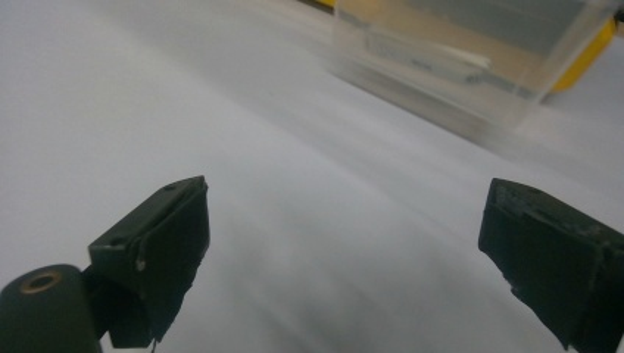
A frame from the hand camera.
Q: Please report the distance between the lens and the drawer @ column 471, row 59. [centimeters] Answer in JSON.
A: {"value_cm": 17.4}
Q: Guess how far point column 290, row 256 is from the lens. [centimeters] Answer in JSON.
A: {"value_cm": 14.0}
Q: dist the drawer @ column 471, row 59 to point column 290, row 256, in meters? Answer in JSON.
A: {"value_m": 0.142}
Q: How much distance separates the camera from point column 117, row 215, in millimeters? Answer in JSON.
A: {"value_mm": 146}
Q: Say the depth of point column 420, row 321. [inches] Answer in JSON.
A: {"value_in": 5.0}
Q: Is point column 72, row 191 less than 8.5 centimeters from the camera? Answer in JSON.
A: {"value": false}
